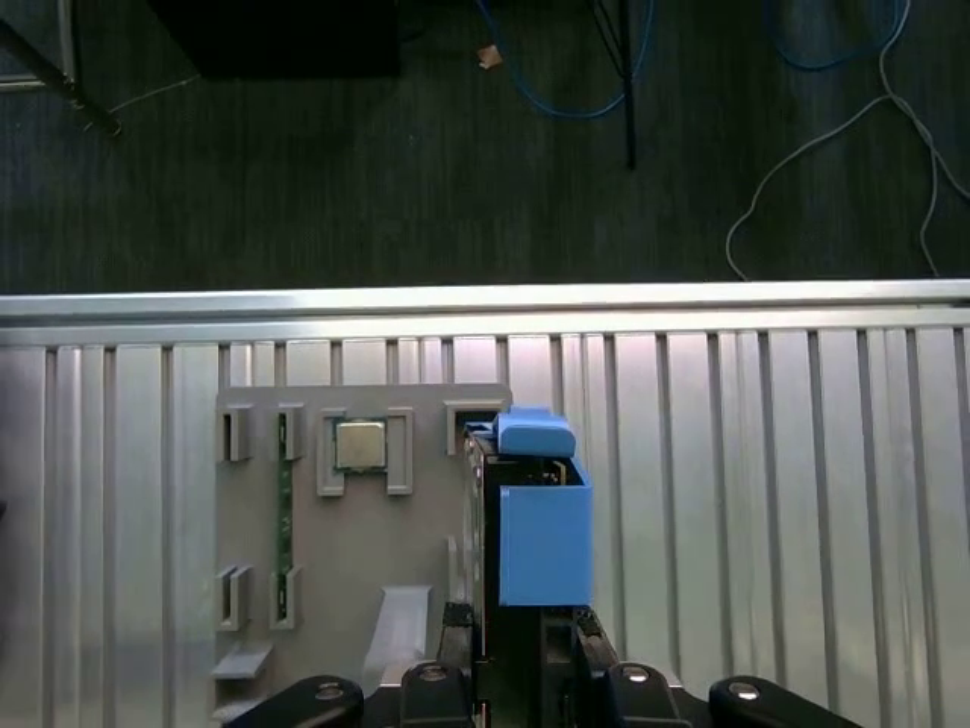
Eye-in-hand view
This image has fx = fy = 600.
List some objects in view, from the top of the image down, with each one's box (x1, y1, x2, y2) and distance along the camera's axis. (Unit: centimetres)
- blue cable: [762, 0, 902, 73]; 134.1 cm
- green RAM module: [276, 413, 293, 620]; 39.4 cm

